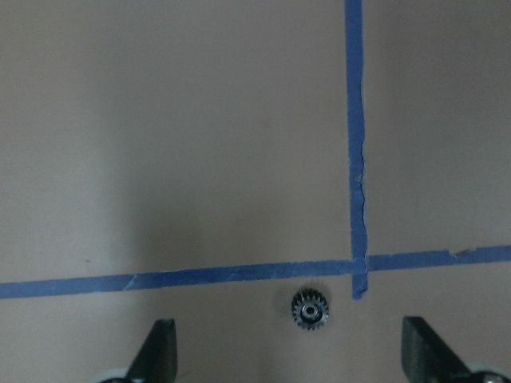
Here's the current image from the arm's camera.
### Jaw opening for the small dark toothed bearing gear at (309,306) in inches? Number only.
0.9

